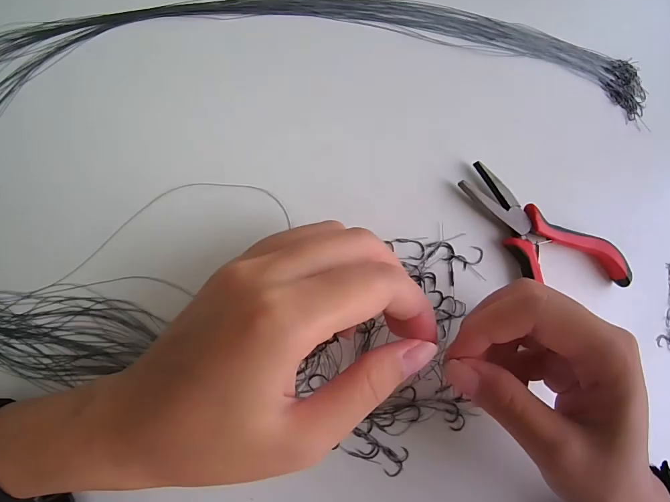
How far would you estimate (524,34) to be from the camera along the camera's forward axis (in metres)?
0.217

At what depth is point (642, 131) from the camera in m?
0.228

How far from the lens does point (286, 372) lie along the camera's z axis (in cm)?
11.2

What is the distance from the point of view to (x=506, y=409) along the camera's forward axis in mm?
130

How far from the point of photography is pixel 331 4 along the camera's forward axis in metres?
0.198

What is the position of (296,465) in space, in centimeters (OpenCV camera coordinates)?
(-1.1, 6.7, 11.6)

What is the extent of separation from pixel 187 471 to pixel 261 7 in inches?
8.66

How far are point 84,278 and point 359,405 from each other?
0.463 feet

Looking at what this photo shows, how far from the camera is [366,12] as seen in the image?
0.659 ft

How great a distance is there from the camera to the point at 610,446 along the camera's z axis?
110mm

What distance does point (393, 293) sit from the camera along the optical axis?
0.427ft

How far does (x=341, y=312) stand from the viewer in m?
0.118

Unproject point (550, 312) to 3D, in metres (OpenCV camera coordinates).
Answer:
(0.075, 0.020, 0.128)

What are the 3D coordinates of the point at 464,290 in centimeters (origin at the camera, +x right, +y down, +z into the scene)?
(6.3, 1.8, 19.3)

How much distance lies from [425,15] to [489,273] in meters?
0.149
